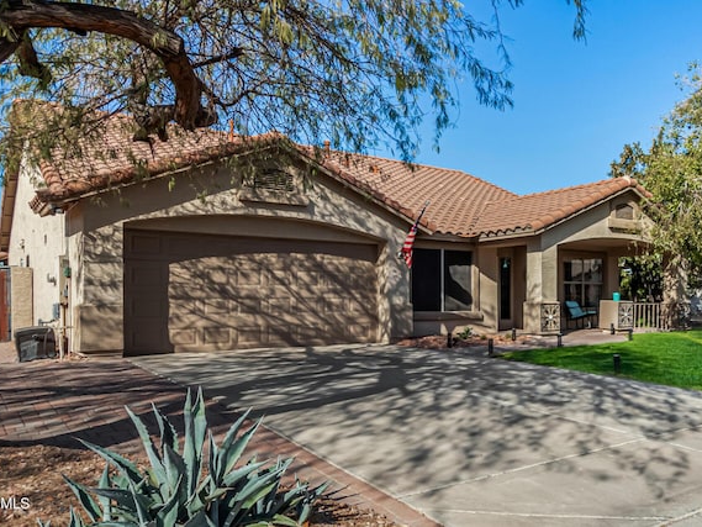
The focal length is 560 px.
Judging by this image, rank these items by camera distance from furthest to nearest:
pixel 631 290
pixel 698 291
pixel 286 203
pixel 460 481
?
1. pixel 698 291
2. pixel 631 290
3. pixel 286 203
4. pixel 460 481

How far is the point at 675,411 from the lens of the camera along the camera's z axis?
7.72 m

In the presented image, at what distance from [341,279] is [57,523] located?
11.6 metres

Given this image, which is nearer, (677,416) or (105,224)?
(677,416)

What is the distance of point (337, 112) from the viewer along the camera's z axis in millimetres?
8958

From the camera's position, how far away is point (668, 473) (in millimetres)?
5320

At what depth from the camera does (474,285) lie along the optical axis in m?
17.6

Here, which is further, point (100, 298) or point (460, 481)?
point (100, 298)

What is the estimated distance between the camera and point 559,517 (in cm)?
425

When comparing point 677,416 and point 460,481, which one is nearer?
point 460,481

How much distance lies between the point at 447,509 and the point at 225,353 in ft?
29.9

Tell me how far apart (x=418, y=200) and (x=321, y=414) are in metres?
12.6

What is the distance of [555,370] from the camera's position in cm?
1085

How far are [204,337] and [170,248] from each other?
218cm

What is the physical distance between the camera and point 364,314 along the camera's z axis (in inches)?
609

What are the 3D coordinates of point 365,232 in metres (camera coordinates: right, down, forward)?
(0.39, -0.83, 15.03)

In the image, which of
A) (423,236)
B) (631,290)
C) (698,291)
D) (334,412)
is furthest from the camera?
(698,291)

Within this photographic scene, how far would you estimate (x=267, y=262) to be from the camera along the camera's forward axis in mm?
13888

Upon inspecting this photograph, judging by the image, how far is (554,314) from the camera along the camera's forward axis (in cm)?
1604

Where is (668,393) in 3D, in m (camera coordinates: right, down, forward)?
(4.96, 2.03, 8.88)

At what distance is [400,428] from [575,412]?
8.65ft

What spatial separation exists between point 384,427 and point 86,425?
11.3 feet

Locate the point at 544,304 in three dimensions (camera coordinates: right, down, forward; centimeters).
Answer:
(543, 114, 1584)
